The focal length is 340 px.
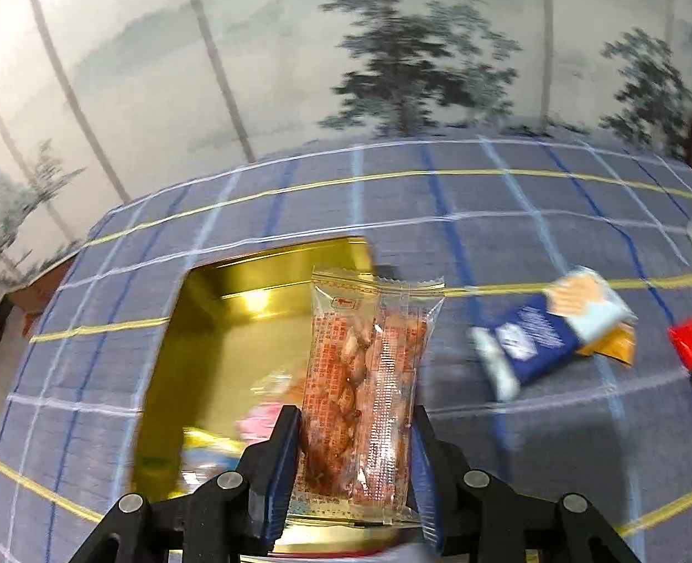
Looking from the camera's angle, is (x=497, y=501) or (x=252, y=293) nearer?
(x=497, y=501)

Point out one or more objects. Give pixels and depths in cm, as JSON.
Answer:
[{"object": "gold-lined rectangular toffee tin", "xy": [244, 295], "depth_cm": 32.7}]

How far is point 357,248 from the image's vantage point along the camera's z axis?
0.284m

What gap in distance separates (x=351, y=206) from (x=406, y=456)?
0.342 m

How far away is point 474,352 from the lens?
9.54 inches

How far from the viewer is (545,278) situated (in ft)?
0.918

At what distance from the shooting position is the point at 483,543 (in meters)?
0.048

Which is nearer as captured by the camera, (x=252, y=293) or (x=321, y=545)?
(x=321, y=545)

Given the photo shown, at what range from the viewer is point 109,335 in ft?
1.104

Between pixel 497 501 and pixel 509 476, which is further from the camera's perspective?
pixel 509 476

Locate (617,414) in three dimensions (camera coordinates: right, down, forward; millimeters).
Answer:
(204, 91, 180)

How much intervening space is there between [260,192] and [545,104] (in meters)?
0.972

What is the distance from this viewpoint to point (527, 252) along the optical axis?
0.306 m

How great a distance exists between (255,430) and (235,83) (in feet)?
3.273

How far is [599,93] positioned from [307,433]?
4.232 ft

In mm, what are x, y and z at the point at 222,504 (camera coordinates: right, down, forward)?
(-29, 50, 62)

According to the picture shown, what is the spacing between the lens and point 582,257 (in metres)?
0.290

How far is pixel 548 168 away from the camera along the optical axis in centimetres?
41.8
